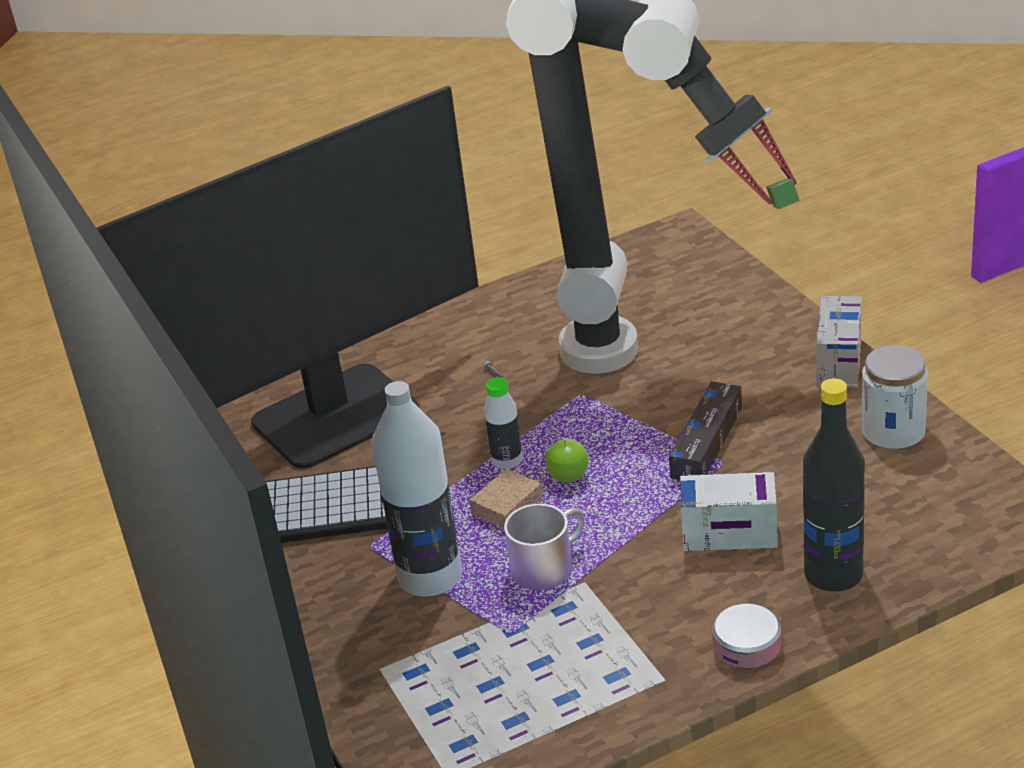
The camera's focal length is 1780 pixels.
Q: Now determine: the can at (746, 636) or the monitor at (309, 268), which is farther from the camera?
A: the monitor
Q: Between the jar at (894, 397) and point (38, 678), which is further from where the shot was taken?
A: point (38, 678)
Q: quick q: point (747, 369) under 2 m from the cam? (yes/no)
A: no
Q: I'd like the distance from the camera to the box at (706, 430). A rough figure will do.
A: 2.5 m
